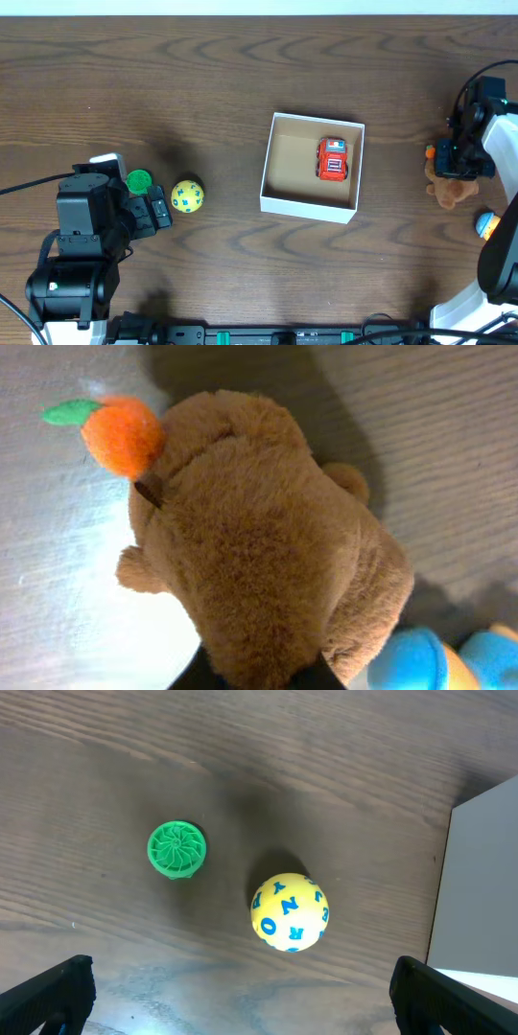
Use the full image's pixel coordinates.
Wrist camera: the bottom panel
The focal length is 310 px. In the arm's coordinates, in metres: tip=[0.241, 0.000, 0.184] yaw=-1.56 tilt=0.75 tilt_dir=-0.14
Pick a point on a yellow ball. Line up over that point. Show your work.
Yellow ball: at (291, 912)
Going straight down, the gripper lands at: (206, 958)
Error right in the picture ~ 0.059 m
Error up in the picture ~ 0.036 m
Picture right, in the arm's axes = (cos(yaw), sin(yaw)) = (cos(-1.56), sin(-1.56)) = (0.011, -1.000)
Picture up, in the arm's axes = (-sin(yaw), cos(yaw)) = (1.000, 0.011)
Move = error right * picture right + error up * picture up = 0.059 * (0.011, -1.000) + 0.036 * (1.000, 0.011) = (0.037, -0.059) m
Goal = tip + move = (0.241, 0.000) + (0.037, -0.059) = (0.278, -0.059) m
Distance to move = sqrt(0.037**2 + (-0.059)**2) = 0.070 m
Lined up already (within 0.02 m)? 0.070 >= 0.02, so no
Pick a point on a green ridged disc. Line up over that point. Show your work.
Green ridged disc: at (177, 849)
Going straight down, the gripper lands at: (206, 958)
Error right in the picture ~ -0.031 m
Error up in the picture ~ 0.093 m
Picture right, in the arm's axes = (cos(yaw), sin(yaw)) = (cos(-1.56), sin(-1.56)) = (0.011, -1.000)
Picture up, in the arm's axes = (-sin(yaw), cos(yaw)) = (1.000, 0.011)
Move = error right * picture right + error up * picture up = -0.031 * (0.011, -1.000) + 0.093 * (1.000, 0.011) = (0.093, 0.032) m
Goal = tip + move = (0.241, 0.000) + (0.093, 0.032) = (0.334, 0.032) m
Distance to move = sqrt(0.093**2 + 0.032**2) = 0.098 m
Lined up already (within 0.02 m)? 0.098 >= 0.02, so no
